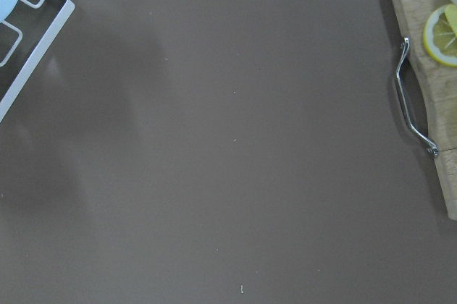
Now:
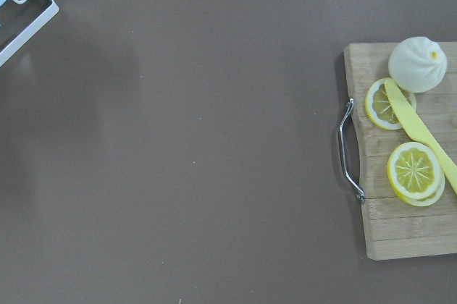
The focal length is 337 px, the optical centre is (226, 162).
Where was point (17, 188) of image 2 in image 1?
[65, 192]
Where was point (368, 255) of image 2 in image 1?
[450, 216]
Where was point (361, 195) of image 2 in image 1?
[433, 148]
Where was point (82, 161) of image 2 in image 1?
[122, 156]
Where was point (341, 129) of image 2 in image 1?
[398, 76]
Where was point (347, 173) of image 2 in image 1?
[412, 125]
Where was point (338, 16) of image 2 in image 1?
out of view
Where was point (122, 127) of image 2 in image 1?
[155, 115]
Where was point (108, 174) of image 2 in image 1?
[149, 166]
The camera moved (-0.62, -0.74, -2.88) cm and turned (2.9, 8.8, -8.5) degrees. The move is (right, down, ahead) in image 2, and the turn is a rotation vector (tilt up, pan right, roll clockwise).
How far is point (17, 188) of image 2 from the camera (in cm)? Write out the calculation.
Same point in image 1: (65, 192)
Lens distortion: small
Corrected for the turn = (65, 192) rotated by (-2.9, -8.8, 8.5) degrees = (-9, 182)
Disparity in x = -9 - 17 = -26 px
Pixels from centre = -9 - 226 = -235 px
Depth = (focal length × move right - pixels from centre × move ahead) / disparity = (337 × (-0.62) - (-235) × (-2.88)) / (-26) = (-208.94 - 676.8) / (-26) = -885.74 / (-26) = 34.1 cm
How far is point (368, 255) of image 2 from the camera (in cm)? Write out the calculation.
Same point in image 1: (450, 216)
Lens distortion: small
Corrected for the turn = (450, 216) rotated by (-2.9, -8.8, 8.5) degrees = (373, 255)
Disparity in x = 373 - 368 = 5 px, too small to triangulate
Depth by eye ≈ 36.1 cm
